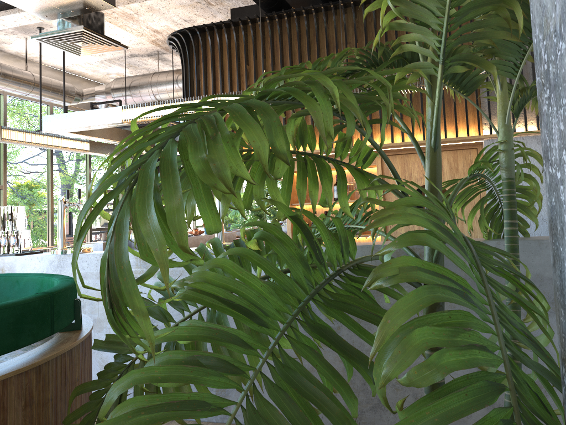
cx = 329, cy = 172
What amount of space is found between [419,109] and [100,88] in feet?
21.6

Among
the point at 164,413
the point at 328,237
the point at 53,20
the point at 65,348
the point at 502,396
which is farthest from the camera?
the point at 53,20

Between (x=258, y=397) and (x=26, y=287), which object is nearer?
(x=258, y=397)

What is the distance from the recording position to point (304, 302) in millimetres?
1398

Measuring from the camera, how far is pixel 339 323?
10.6 ft

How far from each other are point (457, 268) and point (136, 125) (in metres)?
2.33

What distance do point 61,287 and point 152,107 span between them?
2.50m

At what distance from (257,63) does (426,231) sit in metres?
4.37

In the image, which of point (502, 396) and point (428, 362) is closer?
point (428, 362)

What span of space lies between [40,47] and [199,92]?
3.73m

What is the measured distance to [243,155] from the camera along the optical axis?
1.78m

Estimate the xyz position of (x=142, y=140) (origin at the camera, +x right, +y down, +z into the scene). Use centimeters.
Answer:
(-42, -7, 110)

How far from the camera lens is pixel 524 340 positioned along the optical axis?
104cm

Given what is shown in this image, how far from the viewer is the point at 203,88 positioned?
5351 mm

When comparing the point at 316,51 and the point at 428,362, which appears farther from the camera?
the point at 316,51

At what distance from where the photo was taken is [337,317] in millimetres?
1407

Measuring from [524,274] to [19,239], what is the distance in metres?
3.97

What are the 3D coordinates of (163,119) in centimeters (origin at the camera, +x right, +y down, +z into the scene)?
(-40, -13, 117)

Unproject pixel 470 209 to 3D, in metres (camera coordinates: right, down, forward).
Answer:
(1.43, 0.37, 4.99)

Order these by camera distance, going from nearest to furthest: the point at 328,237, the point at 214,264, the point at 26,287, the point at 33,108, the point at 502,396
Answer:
1. the point at 214,264
2. the point at 328,237
3. the point at 26,287
4. the point at 502,396
5. the point at 33,108

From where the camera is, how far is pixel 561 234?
82 cm

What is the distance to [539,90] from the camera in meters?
0.94

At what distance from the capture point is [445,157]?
5.09m
